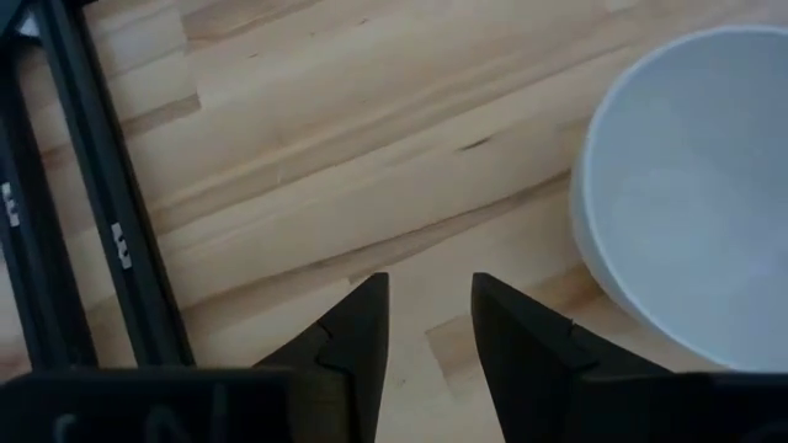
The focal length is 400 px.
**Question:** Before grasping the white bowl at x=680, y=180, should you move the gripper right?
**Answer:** Yes

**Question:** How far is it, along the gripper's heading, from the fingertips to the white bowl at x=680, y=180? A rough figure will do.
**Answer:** Estimated 13 centimetres.

